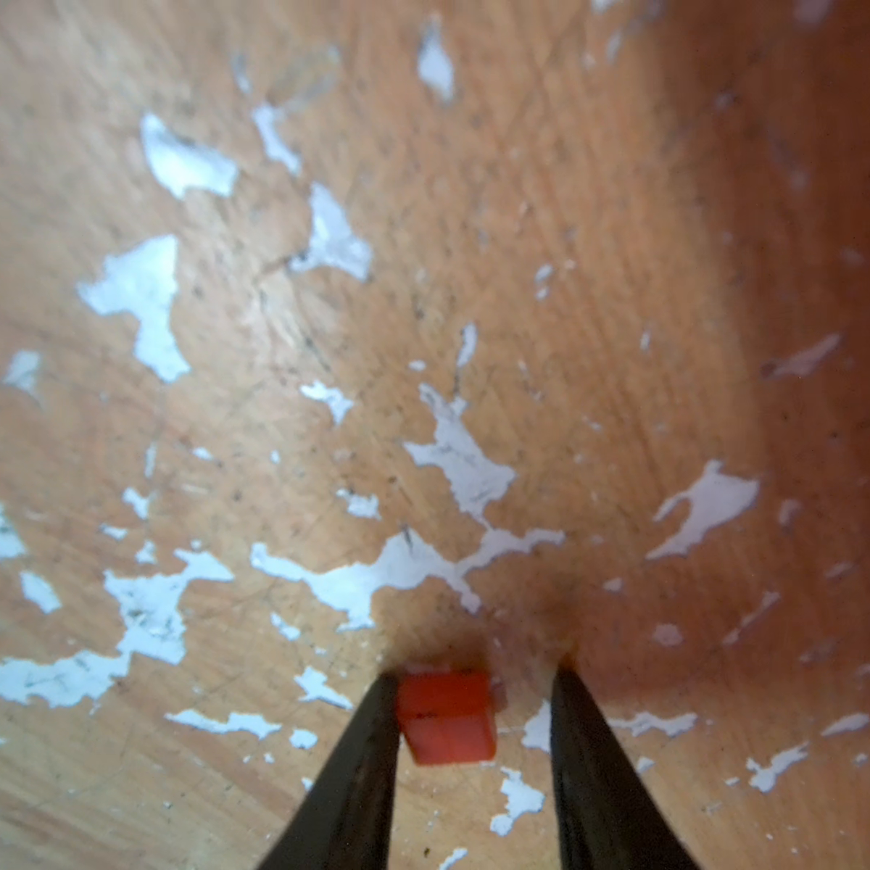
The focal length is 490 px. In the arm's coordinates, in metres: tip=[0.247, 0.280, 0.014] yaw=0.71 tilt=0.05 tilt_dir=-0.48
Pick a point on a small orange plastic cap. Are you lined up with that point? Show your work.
Small orange plastic cap: at (446, 716)
Spot straight below the gripper: (479, 702)
Error right in the picture ≈ -0.007 m
Error up in the picture ≈ 0.003 m
Picture right, in the arm's axes = (cos(yaw), sin(yaw)) = (cos(0.71), sin(0.71)) = (0.758, 0.652)
Picture up, in the arm's axes = (-sin(yaw), cos(yaw)) = (-0.652, 0.758)
Move = error right * picture right + error up * picture up = -0.007 * (0.758, 0.652) + 0.003 * (-0.652, 0.758) = (-0.007, -0.002) m
New position = tip + move = (0.247, 0.280) + (-0.007, -0.002) = (0.240, 0.278) m
Distance to move = sqrt((-0.007)^2 + (-0.002)^2) = 0.007 m
Lined up (within 0.02 m)? 0.007 < 0.02, so yes
